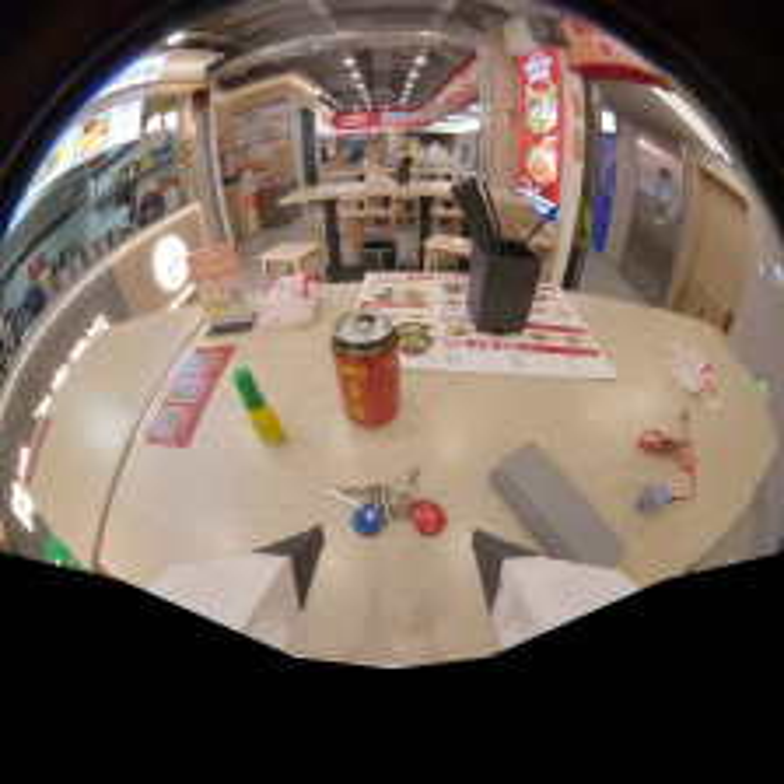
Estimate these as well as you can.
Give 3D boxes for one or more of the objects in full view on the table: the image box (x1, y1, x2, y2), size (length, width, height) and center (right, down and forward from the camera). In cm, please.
red soda can: [329, 312, 399, 427], [5.9, 4.9, 11.2], [-2.5, -1.3, 30.0] cm
yellow glue bottle: [234, 368, 287, 444], [2.9, 1.9, 9.3], [-12.6, 2.2, 28.2] cm

